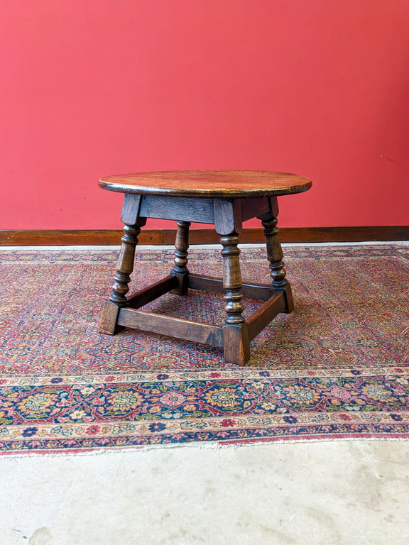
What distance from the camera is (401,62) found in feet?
10.4

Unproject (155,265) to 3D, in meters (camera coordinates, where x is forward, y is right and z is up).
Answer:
(2.90, -0.30, 0.05)

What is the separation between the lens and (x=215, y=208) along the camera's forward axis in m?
1.63

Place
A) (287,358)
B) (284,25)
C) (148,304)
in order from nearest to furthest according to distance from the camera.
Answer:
(287,358), (148,304), (284,25)

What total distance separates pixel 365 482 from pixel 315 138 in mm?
2624

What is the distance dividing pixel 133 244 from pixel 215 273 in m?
0.92

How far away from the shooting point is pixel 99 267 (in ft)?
9.32

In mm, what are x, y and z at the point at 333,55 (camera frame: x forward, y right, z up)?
(3140, 874, 1471)

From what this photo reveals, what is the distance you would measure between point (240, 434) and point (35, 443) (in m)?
0.55

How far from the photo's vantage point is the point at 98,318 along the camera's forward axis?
81.8 inches

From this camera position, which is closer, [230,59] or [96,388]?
[96,388]

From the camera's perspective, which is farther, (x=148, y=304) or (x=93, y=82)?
(x=93, y=82)

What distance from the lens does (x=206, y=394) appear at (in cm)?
146

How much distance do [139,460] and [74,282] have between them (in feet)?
5.08

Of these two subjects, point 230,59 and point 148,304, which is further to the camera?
point 230,59

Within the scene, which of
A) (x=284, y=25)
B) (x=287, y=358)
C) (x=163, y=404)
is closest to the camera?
(x=163, y=404)

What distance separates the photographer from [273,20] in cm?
307

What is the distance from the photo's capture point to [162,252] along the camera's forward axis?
10.4ft

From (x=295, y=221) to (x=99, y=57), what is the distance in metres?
1.76

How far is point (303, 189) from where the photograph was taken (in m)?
1.72

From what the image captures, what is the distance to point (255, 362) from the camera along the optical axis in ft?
5.50

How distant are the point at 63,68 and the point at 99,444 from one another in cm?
269

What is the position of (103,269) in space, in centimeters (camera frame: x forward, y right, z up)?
(280, -61, 2)
